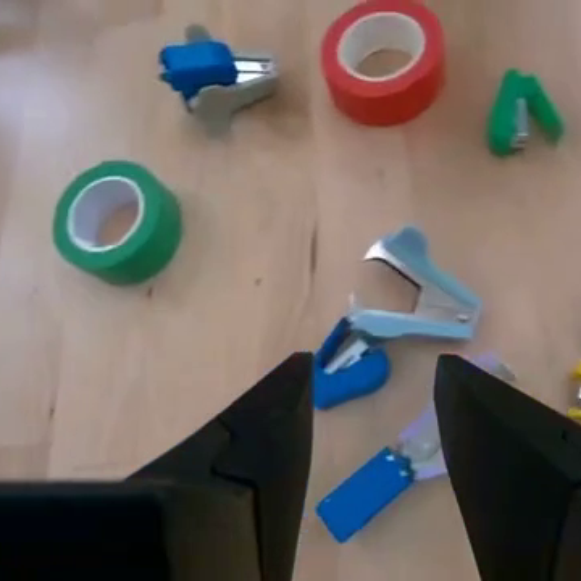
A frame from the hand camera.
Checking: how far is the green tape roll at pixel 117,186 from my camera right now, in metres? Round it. 0.27m
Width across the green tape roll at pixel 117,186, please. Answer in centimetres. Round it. 7cm
